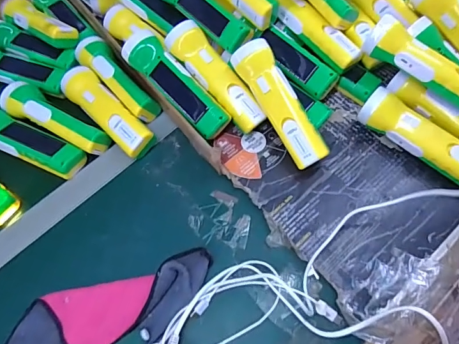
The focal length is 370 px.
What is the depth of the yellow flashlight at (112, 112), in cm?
51.8
